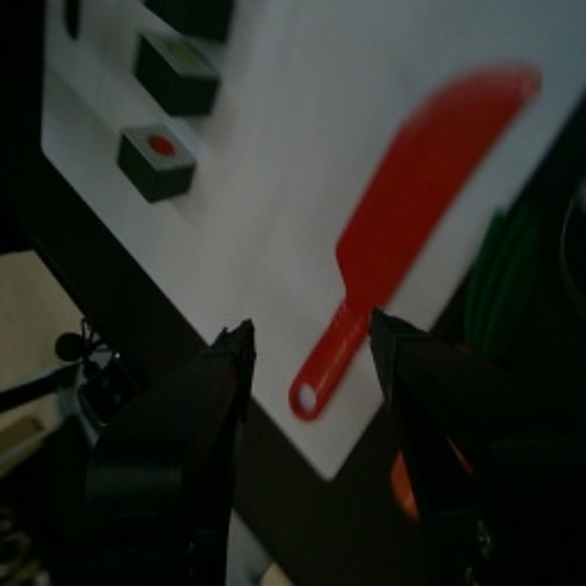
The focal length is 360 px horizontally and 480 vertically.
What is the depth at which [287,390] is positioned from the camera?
0.266 meters

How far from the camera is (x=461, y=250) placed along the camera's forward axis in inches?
7.54

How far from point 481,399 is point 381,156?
0.147 m

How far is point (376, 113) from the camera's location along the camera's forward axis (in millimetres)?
204

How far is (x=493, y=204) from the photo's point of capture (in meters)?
0.180

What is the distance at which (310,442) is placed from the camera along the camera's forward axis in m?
0.261

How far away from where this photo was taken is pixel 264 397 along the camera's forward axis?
278 millimetres

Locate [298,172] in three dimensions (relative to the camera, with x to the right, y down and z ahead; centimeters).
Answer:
(0.4, -6.0, 23.6)

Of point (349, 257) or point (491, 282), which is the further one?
point (349, 257)

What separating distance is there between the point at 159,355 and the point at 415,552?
24.9 centimetres

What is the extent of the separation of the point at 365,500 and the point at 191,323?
17.6cm

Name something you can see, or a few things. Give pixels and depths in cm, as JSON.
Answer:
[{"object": "red knife", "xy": [401, 207], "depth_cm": 20.4}]

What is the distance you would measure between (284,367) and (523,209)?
0.540 ft

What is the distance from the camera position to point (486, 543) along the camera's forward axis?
0.241ft

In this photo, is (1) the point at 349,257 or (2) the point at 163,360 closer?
(1) the point at 349,257

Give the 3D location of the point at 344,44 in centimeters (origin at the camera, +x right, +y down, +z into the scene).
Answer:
(3.0, -10.9, 20.8)

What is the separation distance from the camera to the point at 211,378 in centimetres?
9.8

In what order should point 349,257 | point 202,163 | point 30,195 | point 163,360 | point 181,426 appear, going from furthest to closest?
1. point 30,195
2. point 163,360
3. point 202,163
4. point 349,257
5. point 181,426
